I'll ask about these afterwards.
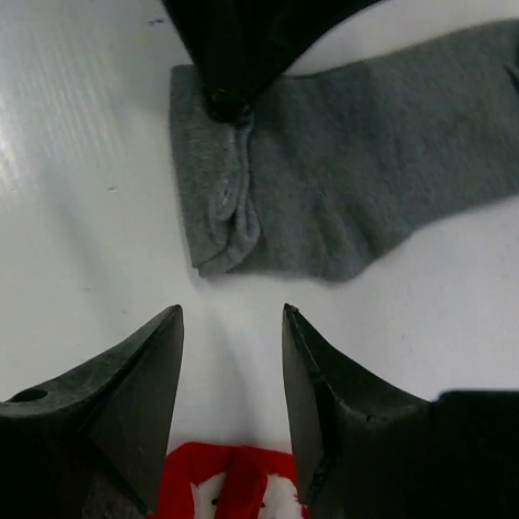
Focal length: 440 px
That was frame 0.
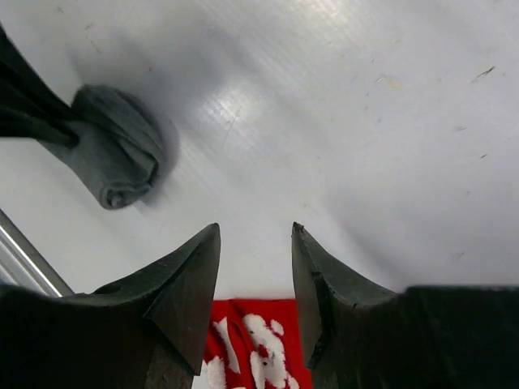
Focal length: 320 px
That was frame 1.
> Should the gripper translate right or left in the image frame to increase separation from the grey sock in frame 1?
right
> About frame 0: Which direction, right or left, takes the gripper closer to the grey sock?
right
